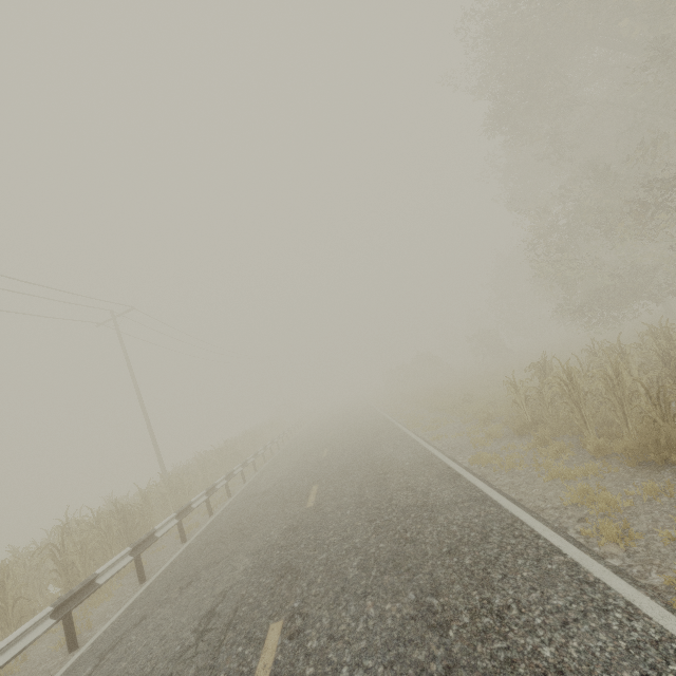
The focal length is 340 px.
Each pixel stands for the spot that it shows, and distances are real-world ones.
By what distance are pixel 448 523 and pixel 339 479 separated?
497cm

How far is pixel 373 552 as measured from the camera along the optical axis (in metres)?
5.14

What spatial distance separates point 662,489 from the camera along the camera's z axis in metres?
4.71

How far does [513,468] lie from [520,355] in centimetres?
2408

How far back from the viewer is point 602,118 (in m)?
16.8

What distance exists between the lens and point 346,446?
1472 cm

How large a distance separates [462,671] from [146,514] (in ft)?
36.9

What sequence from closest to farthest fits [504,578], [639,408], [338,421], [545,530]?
1. [504,578]
2. [545,530]
3. [639,408]
4. [338,421]

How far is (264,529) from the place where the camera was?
25.6ft

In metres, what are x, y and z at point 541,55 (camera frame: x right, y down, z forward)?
(8.35, -11.60, 13.88)

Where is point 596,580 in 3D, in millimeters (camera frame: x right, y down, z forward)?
(2582, 2423, 3379)

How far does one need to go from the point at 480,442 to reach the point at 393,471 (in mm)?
2597

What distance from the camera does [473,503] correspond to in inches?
229

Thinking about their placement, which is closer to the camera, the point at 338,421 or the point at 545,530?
the point at 545,530

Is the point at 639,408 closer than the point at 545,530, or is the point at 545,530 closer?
the point at 545,530

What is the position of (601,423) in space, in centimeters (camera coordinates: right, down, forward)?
(615, 198, 789)

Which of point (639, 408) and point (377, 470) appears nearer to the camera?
point (639, 408)

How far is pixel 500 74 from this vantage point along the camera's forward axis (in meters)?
14.6

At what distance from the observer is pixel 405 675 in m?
2.94

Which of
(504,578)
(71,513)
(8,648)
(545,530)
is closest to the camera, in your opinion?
(504,578)

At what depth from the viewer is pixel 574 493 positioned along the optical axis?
5.20m
